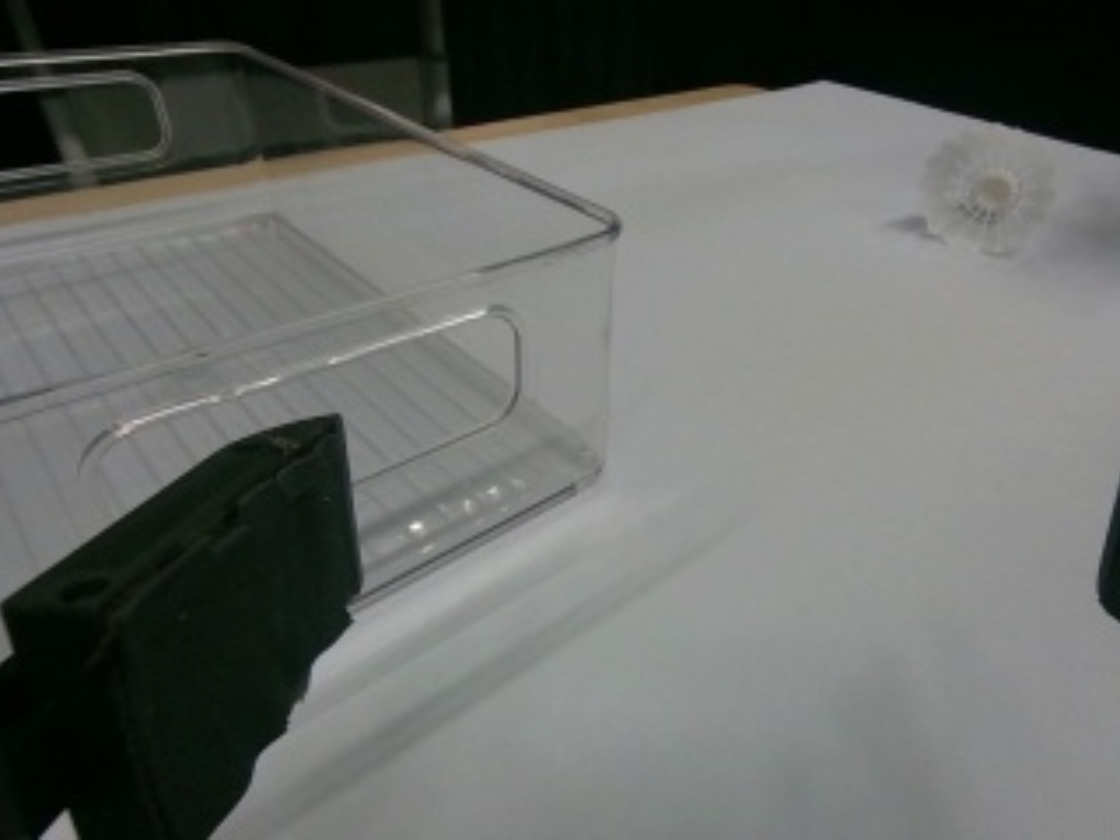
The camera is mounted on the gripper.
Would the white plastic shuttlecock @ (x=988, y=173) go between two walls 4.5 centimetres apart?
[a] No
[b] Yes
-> a
